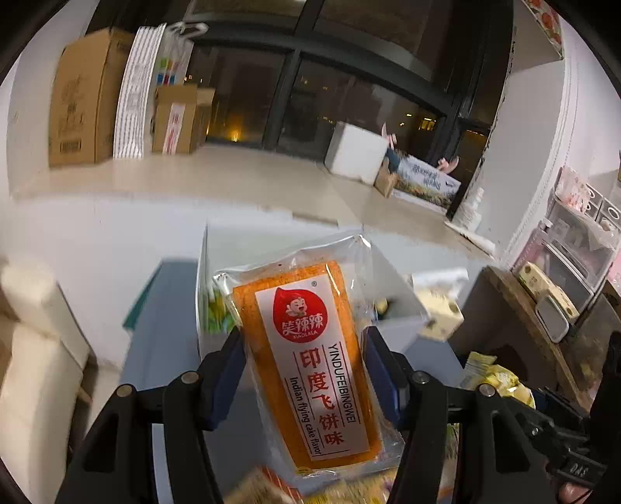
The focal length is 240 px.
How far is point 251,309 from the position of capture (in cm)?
11.2

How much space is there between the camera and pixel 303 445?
0.354ft

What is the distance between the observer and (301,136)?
82.6 cm

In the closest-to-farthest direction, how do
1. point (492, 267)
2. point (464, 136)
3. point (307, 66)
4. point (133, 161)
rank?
point (133, 161)
point (492, 267)
point (307, 66)
point (464, 136)

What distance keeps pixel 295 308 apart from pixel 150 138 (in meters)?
0.70

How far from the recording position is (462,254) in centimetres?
54.0

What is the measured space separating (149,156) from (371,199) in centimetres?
65.0

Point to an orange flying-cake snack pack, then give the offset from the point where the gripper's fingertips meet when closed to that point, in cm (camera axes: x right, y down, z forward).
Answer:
(307, 357), offset (0.1, 0.7, -2.3)

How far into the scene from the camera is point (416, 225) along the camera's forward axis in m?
0.57

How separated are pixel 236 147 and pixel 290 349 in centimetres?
85.1

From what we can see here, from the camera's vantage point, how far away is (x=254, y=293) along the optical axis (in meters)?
0.11

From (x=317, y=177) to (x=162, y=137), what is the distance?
0.48 metres

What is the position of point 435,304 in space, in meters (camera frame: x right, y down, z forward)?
(0.237, 0.066, 0.390)

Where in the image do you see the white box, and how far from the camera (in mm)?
(400, 302), 345 mm

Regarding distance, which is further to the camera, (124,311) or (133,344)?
(124,311)

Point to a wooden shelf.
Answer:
[524,310]

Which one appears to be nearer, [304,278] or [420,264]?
[304,278]

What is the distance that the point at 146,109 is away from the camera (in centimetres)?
41.6

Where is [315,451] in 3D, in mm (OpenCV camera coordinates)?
(6, 105, 107)

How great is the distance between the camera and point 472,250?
59.1 cm
